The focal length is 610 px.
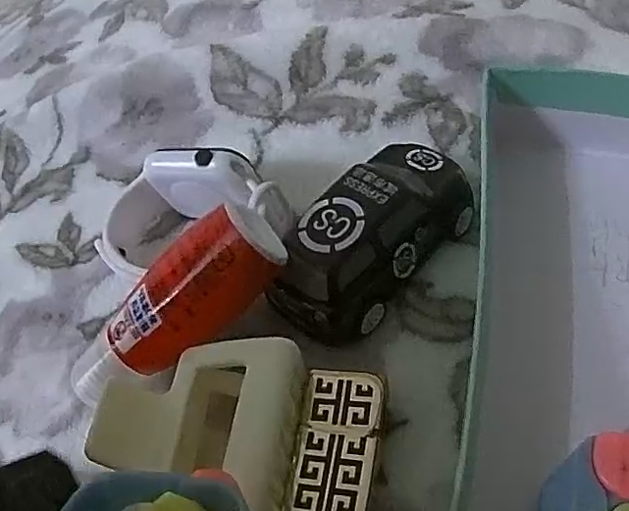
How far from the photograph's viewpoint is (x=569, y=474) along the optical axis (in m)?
0.121

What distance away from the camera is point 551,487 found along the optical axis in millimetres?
123

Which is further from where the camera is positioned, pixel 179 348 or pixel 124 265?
pixel 124 265

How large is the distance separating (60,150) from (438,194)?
17.7 cm

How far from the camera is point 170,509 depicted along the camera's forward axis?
100mm

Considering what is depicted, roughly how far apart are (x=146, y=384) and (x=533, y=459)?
107 millimetres

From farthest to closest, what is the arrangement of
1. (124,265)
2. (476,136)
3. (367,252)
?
(476,136) > (124,265) > (367,252)

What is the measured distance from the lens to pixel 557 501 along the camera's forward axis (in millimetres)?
119

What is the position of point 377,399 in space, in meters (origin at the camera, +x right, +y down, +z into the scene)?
(0.016, 0.034, 0.144)

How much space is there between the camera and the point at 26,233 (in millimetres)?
234

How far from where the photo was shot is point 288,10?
11.16 inches

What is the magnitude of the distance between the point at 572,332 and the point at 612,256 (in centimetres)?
3.1

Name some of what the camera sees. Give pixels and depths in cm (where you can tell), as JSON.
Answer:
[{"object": "gold patterned lighter", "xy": [328, 488], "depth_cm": 13.4}, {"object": "teal-rimmed tray", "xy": [475, 322]}, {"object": "black toy car", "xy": [387, 233], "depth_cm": 16.4}]

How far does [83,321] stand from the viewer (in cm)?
19.8

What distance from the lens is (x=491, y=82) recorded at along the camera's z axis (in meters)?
0.181

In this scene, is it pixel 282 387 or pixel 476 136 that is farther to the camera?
pixel 476 136

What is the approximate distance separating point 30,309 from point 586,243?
19.4 cm

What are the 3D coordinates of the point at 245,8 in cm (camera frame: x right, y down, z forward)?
(-2.7, -12.9, 29.5)
